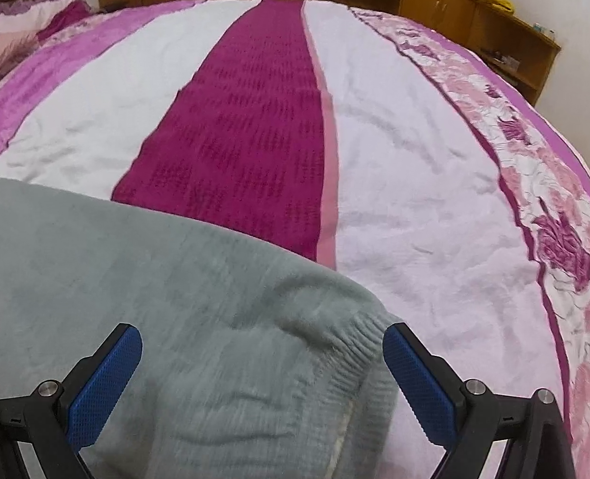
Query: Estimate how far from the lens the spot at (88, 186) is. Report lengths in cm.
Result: I'd estimate 20.9 centimetres.
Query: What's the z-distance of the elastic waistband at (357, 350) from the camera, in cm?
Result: Estimated at 13.8 centimetres.
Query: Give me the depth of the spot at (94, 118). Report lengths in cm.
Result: The camera is 27.9 centimetres from the spot at (94, 118).
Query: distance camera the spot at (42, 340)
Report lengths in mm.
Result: Approximately 121 millimetres.
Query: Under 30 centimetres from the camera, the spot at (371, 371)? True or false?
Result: true
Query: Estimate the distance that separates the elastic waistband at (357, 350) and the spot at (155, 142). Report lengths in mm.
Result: About 247 millimetres apart.
